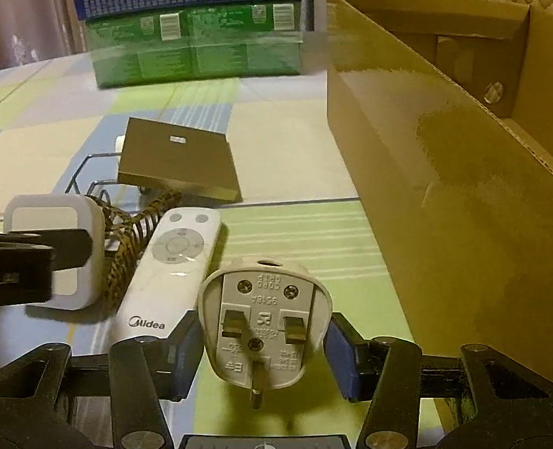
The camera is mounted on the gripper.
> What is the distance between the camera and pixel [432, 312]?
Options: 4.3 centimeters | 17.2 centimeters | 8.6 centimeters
17.2 centimeters
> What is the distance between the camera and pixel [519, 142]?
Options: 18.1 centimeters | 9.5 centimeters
9.5 centimeters
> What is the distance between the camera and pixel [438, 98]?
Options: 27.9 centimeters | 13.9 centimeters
13.9 centimeters
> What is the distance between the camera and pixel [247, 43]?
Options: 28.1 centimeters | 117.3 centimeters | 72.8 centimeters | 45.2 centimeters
45.2 centimeters
